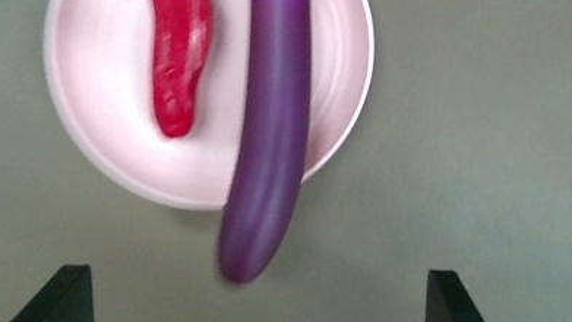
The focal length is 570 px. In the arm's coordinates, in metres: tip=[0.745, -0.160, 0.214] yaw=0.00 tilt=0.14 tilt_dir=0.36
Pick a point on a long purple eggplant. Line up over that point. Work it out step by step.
Long purple eggplant: pixel (272, 145)
Spot straight below the gripper: (241, 190)
Error right in the image ≈ 0.017 m
Error up in the image ≈ 0.024 m
Image right, in the arm's axes = (cos(yaw), sin(yaw)) = (cos(0.00), sin(0.00)) = (1.000, 0.000)
Image up, in the arm's axes = (-sin(yaw), cos(yaw)) = (0.000, 1.000)
Move = error right · image right + error up · image up = 0.017 · (1.000, 0.000) + 0.024 · (0.000, 1.000) = (0.017, 0.024) m
New position = tip + move = (0.745, -0.160) + (0.017, 0.024) = (0.762, -0.136) m
Distance to move = √(0.017² + 0.024²) = 0.029 m
Already lined up (within 0.02 m)? 0.029 ≥ 0.02, so no
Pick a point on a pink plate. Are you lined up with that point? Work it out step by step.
Pink plate: pixel (101, 21)
Spot straight below the gripper: (241, 190)
Error right in the image ≈ -0.084 m
Error up in the image ≈ 0.098 m
Image right, in the arm's axes = (cos(yaw), sin(yaw)) = (cos(0.00), sin(0.00)) = (1.000, 0.000)
Image up, in the arm's axes = (-sin(yaw), cos(yaw)) = (0.000, 1.000)
Move = error right · image right + error up · image up = -0.084 · (1.000, 0.000) + 0.098 · (0.000, 1.000) = (-0.084, 0.098) m
New position = tip + move = (0.745, -0.160) + (-0.084, 0.098) = (0.661, -0.062) m
Distance to move = √((-0.084)² + 0.098²) = 0.129 m
Lined up (within 0.02 m)? 0.129 ≥ 0.02, so no
